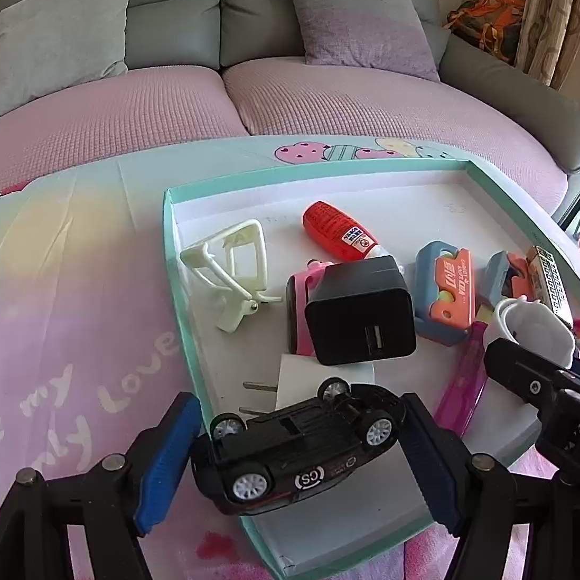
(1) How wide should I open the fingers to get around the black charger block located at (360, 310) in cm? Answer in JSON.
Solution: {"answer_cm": 4.2}
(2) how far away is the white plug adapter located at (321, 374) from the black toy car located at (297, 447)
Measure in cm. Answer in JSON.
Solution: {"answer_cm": 4.9}
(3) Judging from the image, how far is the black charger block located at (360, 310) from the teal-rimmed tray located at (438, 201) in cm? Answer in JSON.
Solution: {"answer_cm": 20.5}
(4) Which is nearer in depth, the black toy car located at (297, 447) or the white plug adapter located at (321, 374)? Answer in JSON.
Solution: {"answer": "black toy car"}
